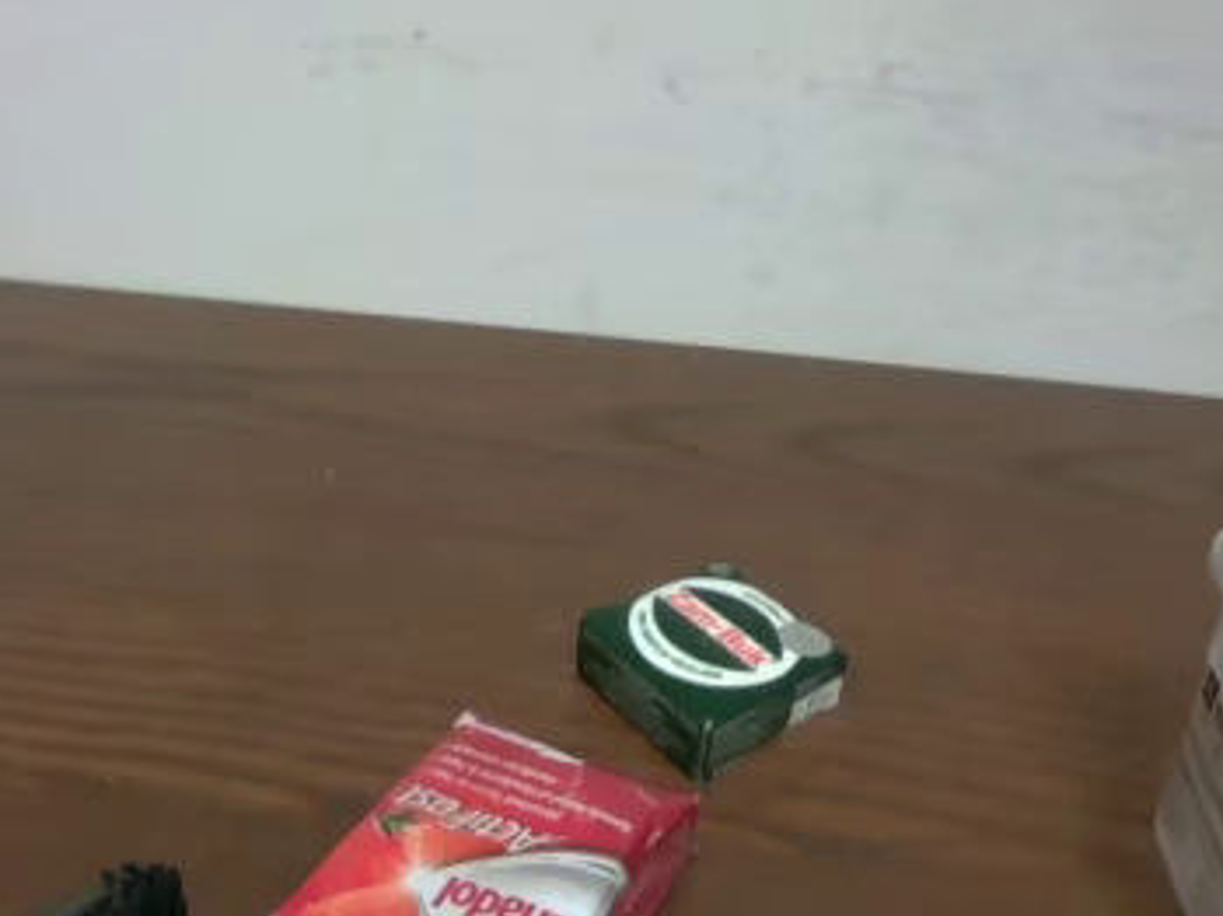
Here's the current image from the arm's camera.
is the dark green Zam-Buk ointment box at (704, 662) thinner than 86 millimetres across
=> Yes
